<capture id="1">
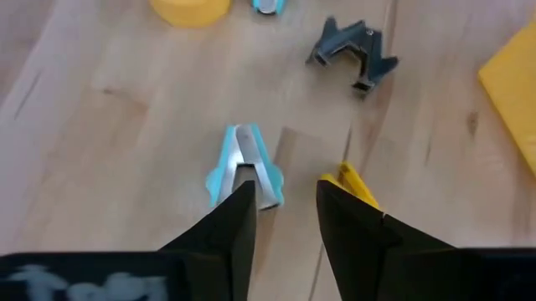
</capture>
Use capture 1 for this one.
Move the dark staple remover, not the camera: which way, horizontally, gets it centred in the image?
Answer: left
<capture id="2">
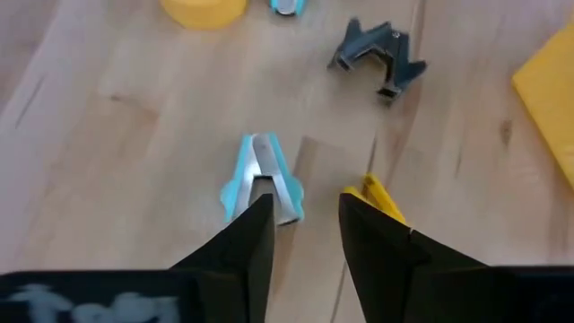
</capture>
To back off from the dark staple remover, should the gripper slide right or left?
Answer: left
